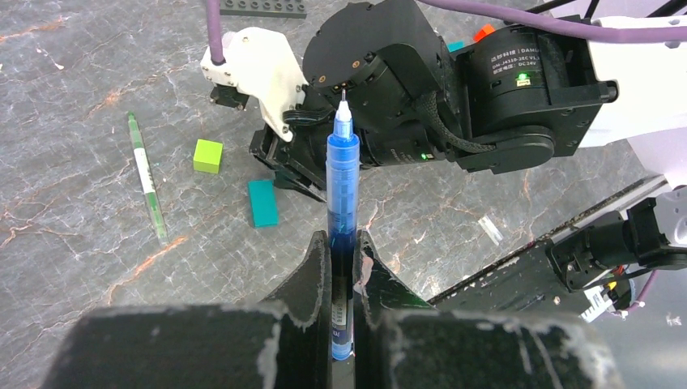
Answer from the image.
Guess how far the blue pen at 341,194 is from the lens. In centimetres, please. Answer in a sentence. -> The blue pen at 341,194 is at a depth of 10.6 cm.
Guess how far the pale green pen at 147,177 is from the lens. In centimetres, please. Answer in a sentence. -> The pale green pen at 147,177 is at a depth of 34.3 cm.
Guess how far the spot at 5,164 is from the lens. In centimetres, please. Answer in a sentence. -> The spot at 5,164 is at a depth of 31.1 cm.
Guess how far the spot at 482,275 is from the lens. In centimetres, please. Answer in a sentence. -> The spot at 482,275 is at a depth of 46.7 cm.
